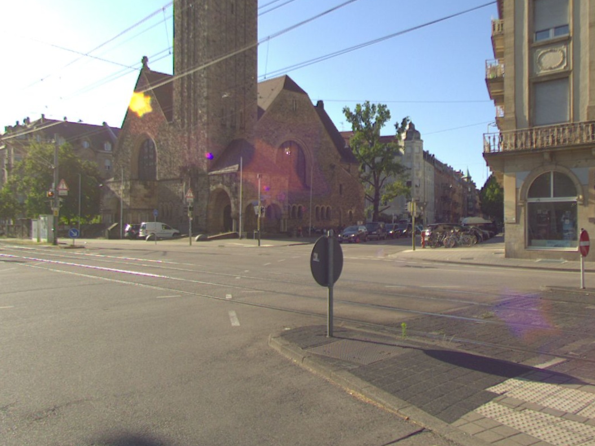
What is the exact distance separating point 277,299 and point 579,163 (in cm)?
1688

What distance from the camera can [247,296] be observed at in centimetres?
1196

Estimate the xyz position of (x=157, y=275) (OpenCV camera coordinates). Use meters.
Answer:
(-4.18, 1.53, 17.13)

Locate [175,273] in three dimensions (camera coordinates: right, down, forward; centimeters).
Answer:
(-373, 151, 1750)

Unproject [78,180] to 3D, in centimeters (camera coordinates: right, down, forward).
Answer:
(-2925, -561, 7673)

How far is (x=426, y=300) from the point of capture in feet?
36.9

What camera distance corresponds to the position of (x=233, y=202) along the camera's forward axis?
57777mm

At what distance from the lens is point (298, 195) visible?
73.1 meters

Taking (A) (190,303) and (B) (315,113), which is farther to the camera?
(B) (315,113)

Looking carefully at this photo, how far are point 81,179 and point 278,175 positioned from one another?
3089 cm

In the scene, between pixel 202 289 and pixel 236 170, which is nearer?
pixel 202 289

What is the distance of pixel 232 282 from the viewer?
14584 millimetres

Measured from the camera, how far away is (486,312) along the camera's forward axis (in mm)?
9720

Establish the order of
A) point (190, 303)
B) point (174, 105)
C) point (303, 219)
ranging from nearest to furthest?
point (190, 303), point (174, 105), point (303, 219)

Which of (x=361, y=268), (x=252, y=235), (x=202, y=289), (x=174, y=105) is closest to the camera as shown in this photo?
(x=202, y=289)

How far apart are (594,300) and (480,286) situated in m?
3.62

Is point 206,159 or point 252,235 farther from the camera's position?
point 206,159

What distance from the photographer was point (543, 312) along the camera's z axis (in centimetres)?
960

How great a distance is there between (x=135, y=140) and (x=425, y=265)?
56.7 metres

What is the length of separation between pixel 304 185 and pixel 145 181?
2008 centimetres

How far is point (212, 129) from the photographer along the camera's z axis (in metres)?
62.0

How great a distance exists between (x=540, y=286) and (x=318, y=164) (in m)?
62.1

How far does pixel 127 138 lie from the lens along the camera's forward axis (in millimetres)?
74199
